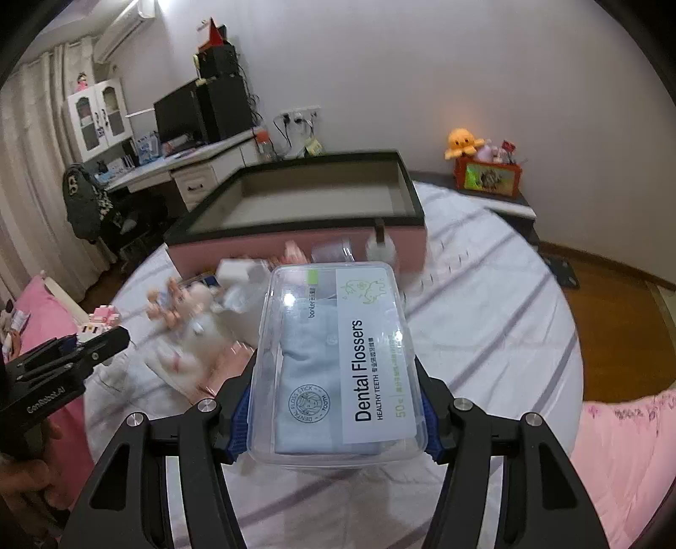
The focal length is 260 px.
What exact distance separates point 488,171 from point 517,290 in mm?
1085

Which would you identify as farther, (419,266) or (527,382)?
(419,266)

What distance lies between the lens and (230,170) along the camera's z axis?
1.161m

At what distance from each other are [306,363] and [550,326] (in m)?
0.214

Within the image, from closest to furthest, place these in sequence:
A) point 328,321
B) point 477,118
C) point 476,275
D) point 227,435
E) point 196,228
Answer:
point 227,435, point 328,321, point 476,275, point 196,228, point 477,118

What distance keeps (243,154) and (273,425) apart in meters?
1.461

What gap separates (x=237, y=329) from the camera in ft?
0.610

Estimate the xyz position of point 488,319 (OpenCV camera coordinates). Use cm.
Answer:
(12.7, 2.5, 18.5)

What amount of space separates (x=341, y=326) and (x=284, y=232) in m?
0.158

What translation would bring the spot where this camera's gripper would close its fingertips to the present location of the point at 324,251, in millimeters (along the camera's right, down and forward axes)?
(-8, -67, 74)

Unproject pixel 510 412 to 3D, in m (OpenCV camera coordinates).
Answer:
(0.116, 0.080, 0.127)

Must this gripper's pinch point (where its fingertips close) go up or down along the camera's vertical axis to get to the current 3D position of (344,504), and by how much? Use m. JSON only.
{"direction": "down", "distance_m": 0.082}

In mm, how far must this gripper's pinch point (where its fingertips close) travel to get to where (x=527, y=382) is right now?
141

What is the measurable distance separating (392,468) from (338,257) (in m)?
0.149

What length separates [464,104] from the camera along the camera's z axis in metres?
0.932

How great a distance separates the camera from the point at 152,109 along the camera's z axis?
1.319 metres

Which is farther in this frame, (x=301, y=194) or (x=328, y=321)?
(x=301, y=194)

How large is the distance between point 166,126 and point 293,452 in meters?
2.046

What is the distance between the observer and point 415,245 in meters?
0.227

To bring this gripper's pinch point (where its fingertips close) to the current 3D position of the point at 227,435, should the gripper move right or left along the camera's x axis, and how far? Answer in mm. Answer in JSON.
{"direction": "left", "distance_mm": 33}

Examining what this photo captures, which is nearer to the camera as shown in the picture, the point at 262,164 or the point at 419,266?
the point at 419,266

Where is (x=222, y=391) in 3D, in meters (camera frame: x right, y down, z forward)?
(-0.039, 0.036, 0.082)

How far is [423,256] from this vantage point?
0.234 m

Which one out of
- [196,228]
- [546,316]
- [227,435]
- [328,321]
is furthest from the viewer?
[196,228]

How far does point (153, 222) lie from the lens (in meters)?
1.549

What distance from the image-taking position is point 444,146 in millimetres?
1129

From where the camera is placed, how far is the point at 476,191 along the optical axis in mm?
1045
